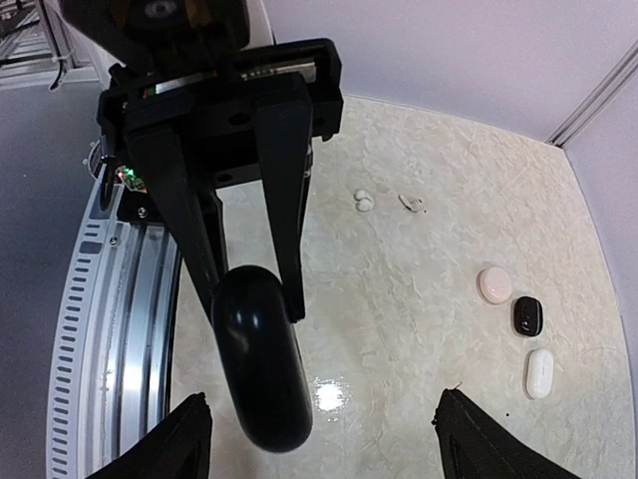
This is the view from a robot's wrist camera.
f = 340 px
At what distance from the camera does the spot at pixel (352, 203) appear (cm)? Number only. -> 42.0
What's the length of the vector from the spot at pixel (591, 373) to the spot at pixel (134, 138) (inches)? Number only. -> 23.8
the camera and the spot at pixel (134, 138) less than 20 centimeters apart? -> yes
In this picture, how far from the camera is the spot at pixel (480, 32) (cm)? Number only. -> 43.4
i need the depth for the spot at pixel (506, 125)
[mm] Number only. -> 620
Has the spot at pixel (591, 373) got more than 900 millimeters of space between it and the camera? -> no
